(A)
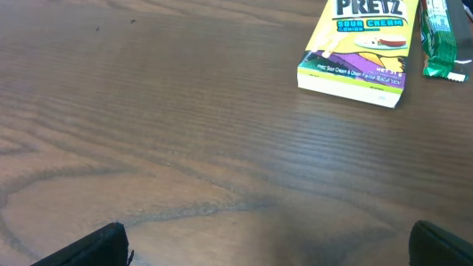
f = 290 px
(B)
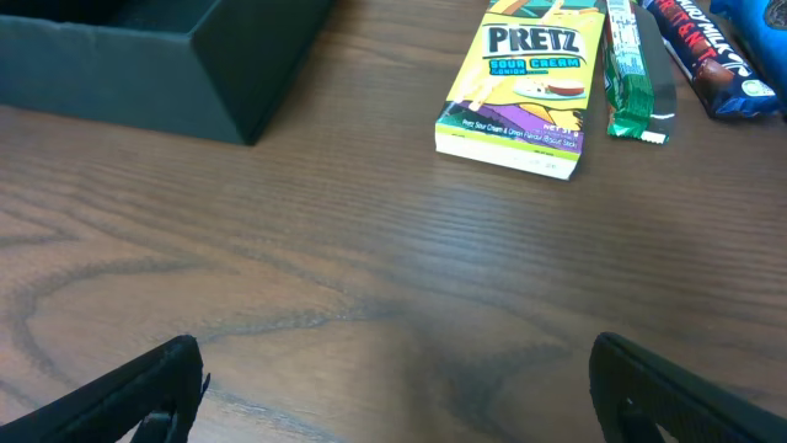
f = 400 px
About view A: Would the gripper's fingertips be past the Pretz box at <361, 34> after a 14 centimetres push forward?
no
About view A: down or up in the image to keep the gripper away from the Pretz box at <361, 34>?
down
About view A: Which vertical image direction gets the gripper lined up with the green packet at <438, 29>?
up
